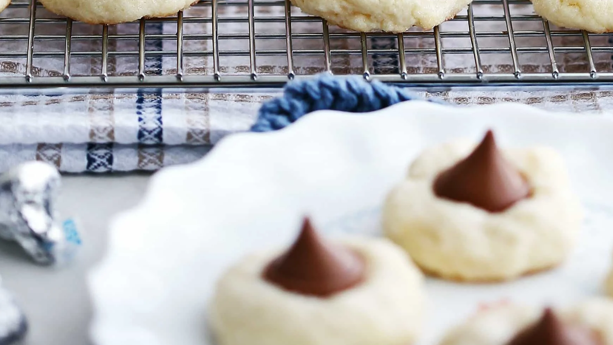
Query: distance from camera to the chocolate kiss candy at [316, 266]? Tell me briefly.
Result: About 54.7 cm.
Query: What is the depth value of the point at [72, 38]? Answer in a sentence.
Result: I'd estimate 66.5 cm.
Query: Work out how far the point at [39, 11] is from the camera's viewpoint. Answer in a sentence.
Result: It's 67.6 cm away.
